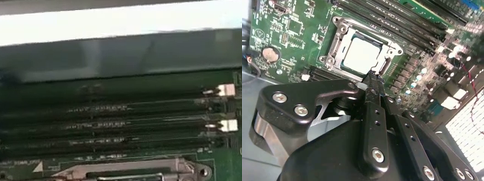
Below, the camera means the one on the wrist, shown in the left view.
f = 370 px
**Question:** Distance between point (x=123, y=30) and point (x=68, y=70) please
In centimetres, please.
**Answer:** Best guess: 13.3 centimetres.

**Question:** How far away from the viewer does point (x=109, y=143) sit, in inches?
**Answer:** It's 8.9 inches away.

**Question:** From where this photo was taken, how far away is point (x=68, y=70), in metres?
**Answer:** Roughly 0.210 metres.

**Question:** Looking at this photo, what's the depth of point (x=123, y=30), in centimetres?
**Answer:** The camera is 8.1 centimetres from point (x=123, y=30).

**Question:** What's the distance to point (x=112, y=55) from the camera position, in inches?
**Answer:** 6.9 inches, roughly.

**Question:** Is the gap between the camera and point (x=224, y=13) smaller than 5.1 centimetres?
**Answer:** No.

